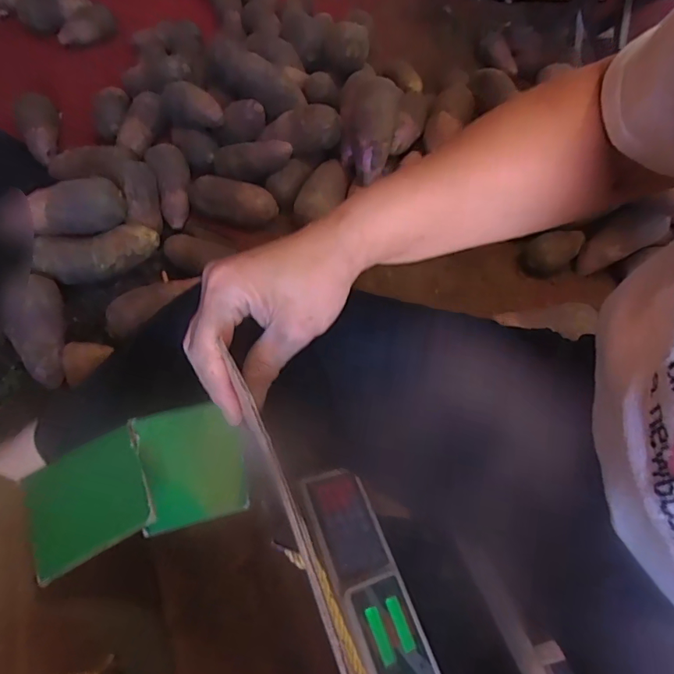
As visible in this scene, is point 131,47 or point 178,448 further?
point 131,47

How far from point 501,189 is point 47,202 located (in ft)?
2.221

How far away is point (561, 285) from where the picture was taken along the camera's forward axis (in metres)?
0.836

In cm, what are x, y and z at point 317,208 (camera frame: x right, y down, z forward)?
(-3.1, -21.1, 78.2)

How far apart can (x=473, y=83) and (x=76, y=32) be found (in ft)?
2.740

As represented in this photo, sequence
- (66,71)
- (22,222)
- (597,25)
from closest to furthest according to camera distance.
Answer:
(22,222), (66,71), (597,25)

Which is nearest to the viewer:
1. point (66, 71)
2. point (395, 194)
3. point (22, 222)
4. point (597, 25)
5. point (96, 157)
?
point (395, 194)

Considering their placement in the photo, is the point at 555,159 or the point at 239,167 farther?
the point at 239,167

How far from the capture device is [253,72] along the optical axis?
30.61 inches

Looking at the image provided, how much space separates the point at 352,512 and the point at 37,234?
0.606 m

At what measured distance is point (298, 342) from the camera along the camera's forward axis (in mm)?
265

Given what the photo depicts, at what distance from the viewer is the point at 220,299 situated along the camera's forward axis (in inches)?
9.67

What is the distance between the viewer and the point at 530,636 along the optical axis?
0.542 meters

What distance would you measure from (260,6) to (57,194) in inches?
27.44

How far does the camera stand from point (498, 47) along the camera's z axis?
3.602 feet

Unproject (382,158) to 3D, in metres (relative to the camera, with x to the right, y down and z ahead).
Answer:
(0.076, -0.297, 0.791)

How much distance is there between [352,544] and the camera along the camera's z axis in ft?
1.790

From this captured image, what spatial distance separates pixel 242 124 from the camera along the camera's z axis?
80.9cm

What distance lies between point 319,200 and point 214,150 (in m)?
0.231

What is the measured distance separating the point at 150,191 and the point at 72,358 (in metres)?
0.316

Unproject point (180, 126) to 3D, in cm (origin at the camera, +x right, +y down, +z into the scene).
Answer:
(-28.9, -38.9, 87.8)

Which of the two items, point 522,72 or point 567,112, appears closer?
point 567,112

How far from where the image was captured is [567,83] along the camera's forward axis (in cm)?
28.9
